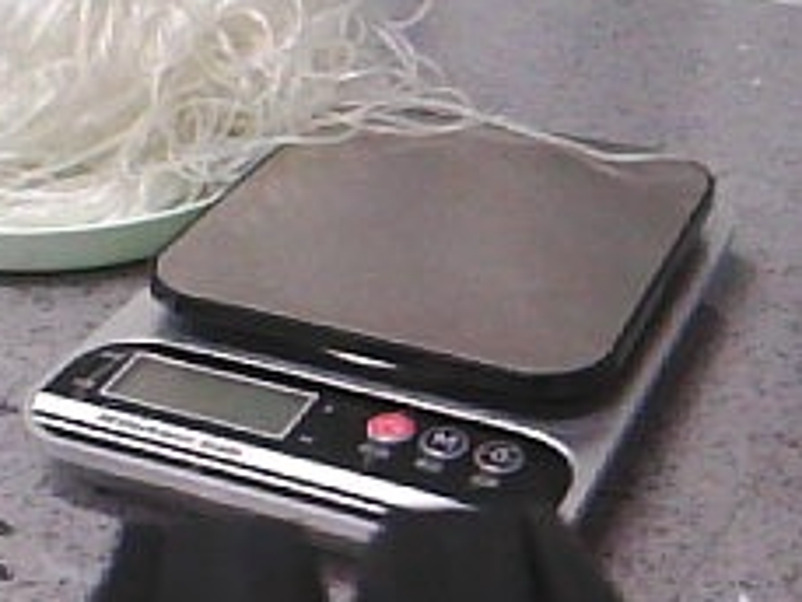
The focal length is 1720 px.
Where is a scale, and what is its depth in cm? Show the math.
Pixel: (401, 323)
Edges: (57, 366), (692, 313)
Size in the image = √((692 − 57)² + (366 − 313)²) = 637 px
True size ≈ 17.9 cm
Depth = focal length × true size / size in the image = 1720 × 17.9 / 637 = 48.3 cm
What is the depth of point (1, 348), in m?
0.522
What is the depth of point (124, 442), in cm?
43.6
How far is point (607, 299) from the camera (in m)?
0.469
